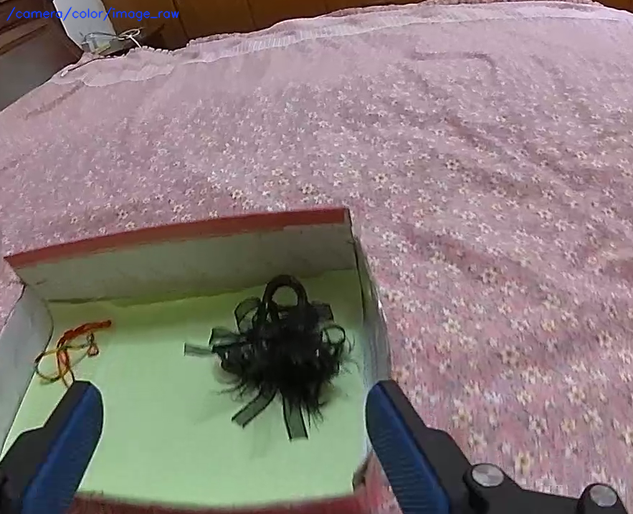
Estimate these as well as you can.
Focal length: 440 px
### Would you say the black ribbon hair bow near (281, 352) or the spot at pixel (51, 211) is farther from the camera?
The spot at pixel (51, 211) is farther.

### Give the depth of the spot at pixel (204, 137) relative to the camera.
That's 53.0 cm.

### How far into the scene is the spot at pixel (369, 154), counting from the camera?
Roughly 43.3 cm from the viewpoint.

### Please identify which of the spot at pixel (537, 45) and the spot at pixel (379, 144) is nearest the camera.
The spot at pixel (379, 144), by the look of it.

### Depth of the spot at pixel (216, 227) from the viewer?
The depth is 26.9 cm.

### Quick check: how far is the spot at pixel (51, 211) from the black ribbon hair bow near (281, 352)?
About 42.3 cm, straight-line.

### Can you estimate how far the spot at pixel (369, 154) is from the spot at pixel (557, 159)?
My estimate is 18.9 cm.

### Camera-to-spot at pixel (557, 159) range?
Close to 36.4 cm.

